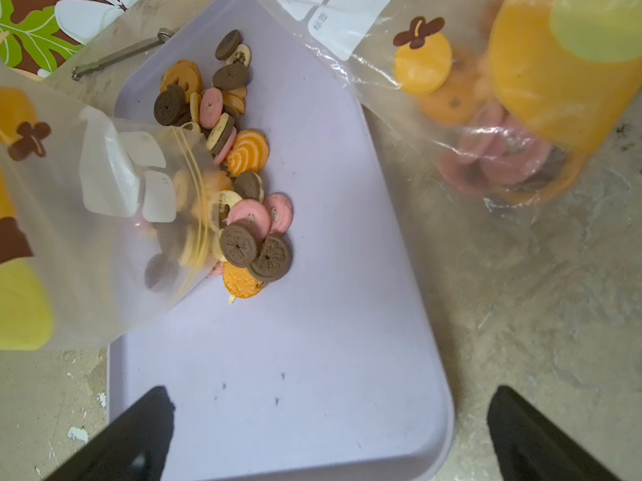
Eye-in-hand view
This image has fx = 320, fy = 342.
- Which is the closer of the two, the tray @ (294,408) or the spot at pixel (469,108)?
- The spot at pixel (469,108).
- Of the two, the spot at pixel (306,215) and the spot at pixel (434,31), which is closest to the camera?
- The spot at pixel (434,31).
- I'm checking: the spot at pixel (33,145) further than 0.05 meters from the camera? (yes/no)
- Yes.
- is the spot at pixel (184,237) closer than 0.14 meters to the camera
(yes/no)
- No.
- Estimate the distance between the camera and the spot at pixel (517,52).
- 0.130 meters.
